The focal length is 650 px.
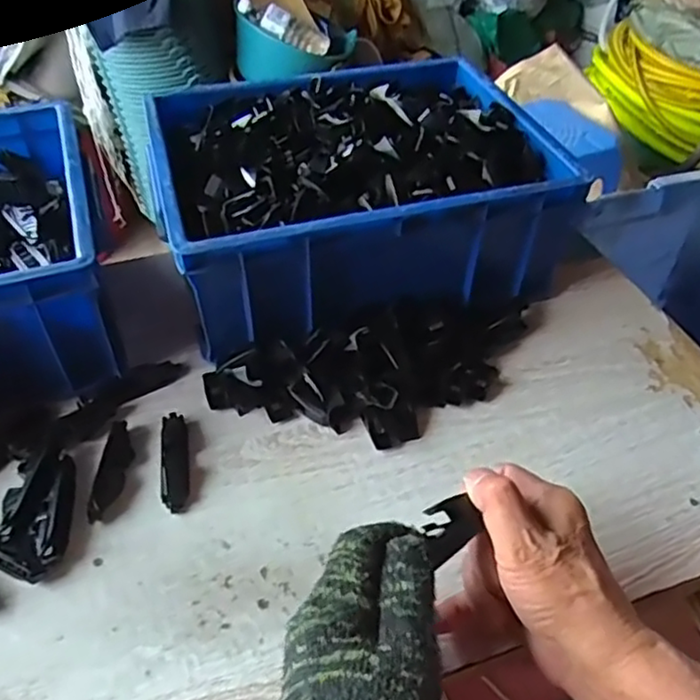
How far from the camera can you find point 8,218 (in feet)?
1.83

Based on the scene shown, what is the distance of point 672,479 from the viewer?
1.566 feet

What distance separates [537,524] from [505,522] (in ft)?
0.06

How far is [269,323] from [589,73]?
1773mm

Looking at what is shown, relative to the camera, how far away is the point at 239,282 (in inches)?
19.50

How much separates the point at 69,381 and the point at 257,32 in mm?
1175

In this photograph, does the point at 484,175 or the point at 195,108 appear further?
the point at 195,108

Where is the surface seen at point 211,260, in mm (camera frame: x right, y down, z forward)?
(-101, -65, 475)

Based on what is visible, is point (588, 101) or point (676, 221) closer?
point (676, 221)

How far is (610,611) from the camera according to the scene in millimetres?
322

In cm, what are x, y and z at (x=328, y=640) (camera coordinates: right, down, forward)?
(-1.0, 13.7, 30.8)

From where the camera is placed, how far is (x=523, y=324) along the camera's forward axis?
57.8cm

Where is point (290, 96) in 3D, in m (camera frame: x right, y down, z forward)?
(-0.055, -0.237, 0.609)

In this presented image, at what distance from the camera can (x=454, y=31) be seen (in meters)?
2.17

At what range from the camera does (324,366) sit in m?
0.52

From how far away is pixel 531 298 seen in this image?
0.60m

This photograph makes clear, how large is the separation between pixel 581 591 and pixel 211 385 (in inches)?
12.42

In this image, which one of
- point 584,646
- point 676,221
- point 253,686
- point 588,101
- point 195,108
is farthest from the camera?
point 588,101

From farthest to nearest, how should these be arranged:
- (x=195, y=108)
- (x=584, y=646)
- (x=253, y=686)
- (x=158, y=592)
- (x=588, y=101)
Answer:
(x=588, y=101) → (x=195, y=108) → (x=158, y=592) → (x=253, y=686) → (x=584, y=646)

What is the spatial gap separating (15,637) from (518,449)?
359 mm

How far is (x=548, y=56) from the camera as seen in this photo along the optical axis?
1.50 m

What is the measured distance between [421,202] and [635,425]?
24.1 cm

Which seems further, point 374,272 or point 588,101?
point 588,101
